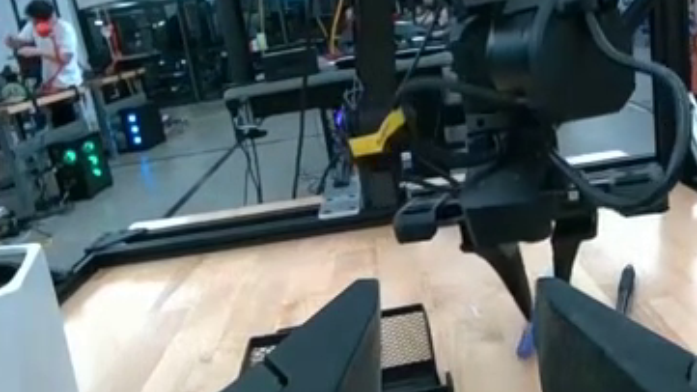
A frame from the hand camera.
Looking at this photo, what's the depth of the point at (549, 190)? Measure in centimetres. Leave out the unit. 36.3
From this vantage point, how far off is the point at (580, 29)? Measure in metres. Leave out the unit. 0.308
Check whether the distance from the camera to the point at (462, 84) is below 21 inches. Yes
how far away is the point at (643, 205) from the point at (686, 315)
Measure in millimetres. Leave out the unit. 137
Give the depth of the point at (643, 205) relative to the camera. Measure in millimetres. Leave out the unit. 363
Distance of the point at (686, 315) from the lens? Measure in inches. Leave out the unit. 17.5
